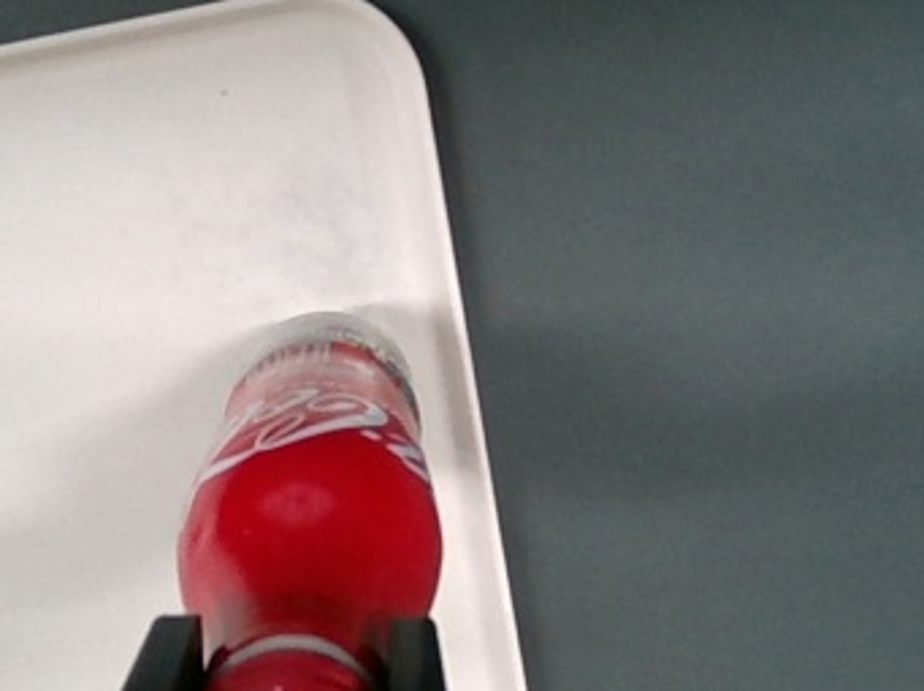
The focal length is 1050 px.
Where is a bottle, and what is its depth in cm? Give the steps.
Pixel: (312, 532)
Opposite edges: (191, 611), (426, 611)
Size in the image = 426 - 191 = 235 px
Actual size: about 3.9 cm
Distance = focal length * actual size / size in the image = 1050 * 3.9 / 235 = 17.4 cm
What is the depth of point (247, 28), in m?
0.307
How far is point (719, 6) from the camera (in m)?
0.305
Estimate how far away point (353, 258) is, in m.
0.318
